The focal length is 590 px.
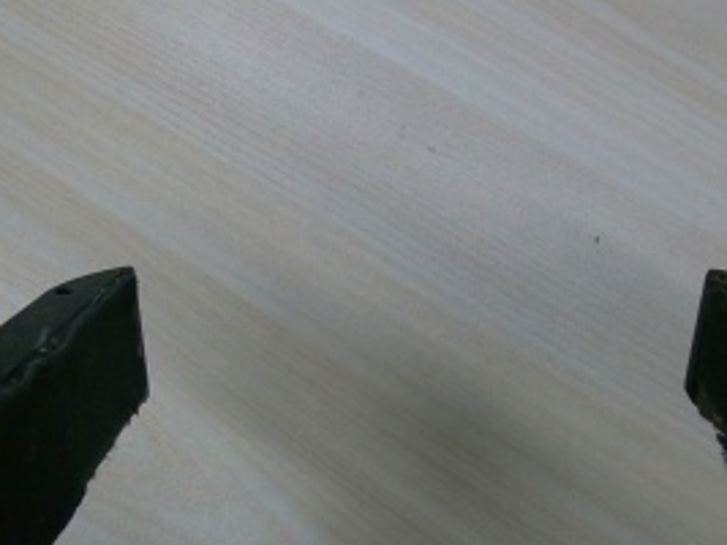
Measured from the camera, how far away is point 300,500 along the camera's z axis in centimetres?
14.9

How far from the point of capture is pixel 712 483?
146 millimetres

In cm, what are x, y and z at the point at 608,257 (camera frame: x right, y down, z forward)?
(6.6, -0.4, 15.8)

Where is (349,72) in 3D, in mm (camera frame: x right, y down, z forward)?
(-4, -59, 172)

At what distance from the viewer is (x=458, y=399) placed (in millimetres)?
152

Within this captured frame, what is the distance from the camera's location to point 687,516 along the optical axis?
14.5cm

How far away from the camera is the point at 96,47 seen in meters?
0.176

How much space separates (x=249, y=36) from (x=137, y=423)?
0.114m

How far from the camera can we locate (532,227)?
0.161 m

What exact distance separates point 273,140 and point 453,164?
5.1cm

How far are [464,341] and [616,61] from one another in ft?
0.308

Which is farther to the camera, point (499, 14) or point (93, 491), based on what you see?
point (499, 14)

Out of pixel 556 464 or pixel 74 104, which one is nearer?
pixel 556 464

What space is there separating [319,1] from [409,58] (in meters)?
0.034

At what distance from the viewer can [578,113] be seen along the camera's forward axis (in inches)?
6.57

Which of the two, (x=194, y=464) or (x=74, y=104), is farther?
(x=74, y=104)

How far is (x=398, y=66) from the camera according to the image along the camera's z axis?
172 mm

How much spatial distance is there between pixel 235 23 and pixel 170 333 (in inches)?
3.72

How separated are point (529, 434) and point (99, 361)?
0.108 m

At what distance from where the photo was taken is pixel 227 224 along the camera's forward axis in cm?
16.4

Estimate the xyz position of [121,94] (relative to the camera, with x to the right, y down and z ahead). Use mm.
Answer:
(-72, -53, 173)
